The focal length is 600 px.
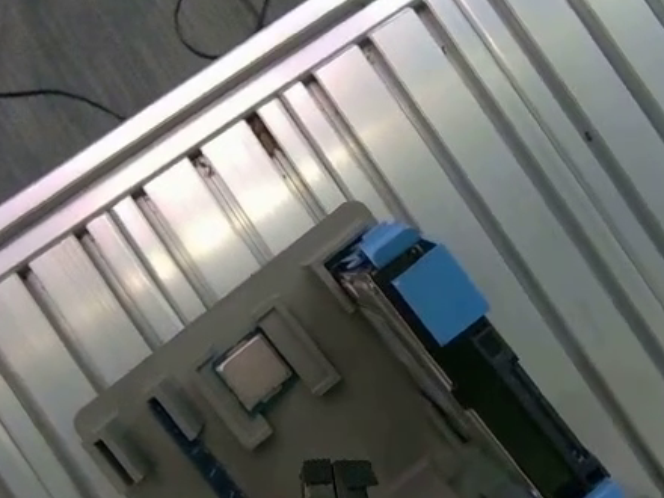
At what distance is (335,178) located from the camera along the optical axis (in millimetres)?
353

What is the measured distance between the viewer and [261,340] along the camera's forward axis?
0.33 m

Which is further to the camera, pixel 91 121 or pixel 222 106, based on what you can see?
pixel 91 121

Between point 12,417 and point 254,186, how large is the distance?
193 millimetres

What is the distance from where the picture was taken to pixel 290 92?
35.1 cm

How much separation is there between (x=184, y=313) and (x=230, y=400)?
0.188ft

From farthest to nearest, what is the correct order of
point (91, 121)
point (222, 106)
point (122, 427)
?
point (91, 121) → point (222, 106) → point (122, 427)

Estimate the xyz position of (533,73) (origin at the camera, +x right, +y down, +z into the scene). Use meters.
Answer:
(0.120, -0.105, 0.365)

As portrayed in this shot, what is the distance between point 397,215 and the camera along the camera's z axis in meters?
0.36

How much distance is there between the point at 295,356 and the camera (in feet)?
1.08

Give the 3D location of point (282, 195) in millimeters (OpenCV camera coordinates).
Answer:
(-29, -31, 349)

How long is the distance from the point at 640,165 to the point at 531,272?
3.63 inches

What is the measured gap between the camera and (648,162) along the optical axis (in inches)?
14.43

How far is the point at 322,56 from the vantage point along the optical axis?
1.162 feet

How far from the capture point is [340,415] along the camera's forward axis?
0.34 meters

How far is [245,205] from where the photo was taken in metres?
0.35

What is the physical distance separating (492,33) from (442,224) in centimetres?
11.8

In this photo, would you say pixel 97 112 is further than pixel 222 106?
Yes

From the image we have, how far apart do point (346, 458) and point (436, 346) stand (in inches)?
6.65

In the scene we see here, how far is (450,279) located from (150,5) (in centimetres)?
118.8

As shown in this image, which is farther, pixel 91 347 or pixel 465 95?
pixel 465 95

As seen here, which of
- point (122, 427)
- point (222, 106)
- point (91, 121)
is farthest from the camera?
point (91, 121)

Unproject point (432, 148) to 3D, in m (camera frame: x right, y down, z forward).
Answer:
(0.059, -0.059, 0.361)
